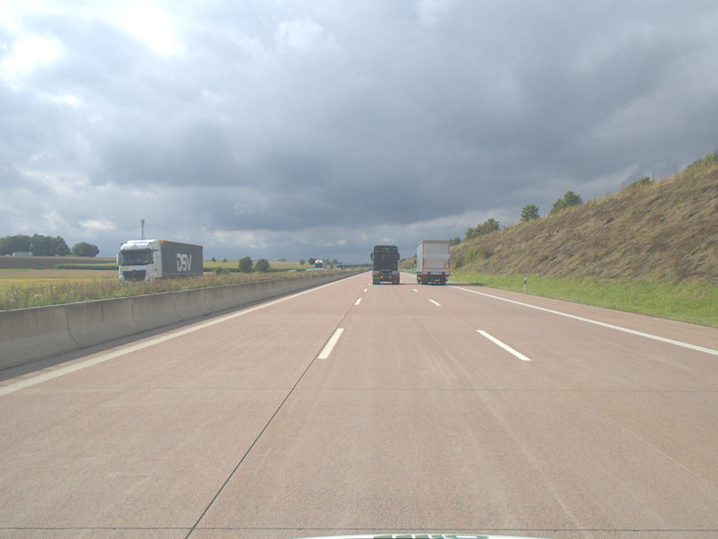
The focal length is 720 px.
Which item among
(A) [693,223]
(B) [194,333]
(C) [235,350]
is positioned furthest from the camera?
(A) [693,223]

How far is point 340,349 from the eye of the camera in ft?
44.5

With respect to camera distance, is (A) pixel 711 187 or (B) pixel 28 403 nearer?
(B) pixel 28 403

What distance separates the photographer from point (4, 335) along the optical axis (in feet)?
36.9

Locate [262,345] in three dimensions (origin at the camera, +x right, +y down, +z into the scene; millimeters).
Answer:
(-1894, 1422, 14421)

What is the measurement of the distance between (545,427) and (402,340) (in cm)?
842

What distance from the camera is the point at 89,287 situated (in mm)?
16434

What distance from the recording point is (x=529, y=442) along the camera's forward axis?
6.42 m

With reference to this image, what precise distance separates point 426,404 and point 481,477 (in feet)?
9.64

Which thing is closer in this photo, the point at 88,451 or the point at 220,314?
the point at 88,451

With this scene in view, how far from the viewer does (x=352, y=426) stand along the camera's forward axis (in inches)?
279

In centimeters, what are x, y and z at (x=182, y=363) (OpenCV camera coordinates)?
(-279, 141, 1164)

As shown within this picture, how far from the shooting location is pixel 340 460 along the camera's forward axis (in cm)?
585

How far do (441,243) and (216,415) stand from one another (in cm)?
5873

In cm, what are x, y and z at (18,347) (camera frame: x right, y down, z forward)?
(-532, 117, 1161)

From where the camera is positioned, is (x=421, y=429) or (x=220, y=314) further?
(x=220, y=314)

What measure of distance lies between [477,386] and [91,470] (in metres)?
5.22

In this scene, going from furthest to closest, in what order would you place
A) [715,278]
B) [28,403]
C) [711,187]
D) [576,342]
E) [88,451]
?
[711,187] > [715,278] > [576,342] > [28,403] > [88,451]

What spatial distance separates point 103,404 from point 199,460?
9.45 feet

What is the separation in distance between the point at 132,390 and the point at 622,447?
19.3 ft

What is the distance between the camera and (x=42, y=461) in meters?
5.83

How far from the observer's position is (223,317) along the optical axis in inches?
864

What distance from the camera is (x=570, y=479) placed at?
523cm
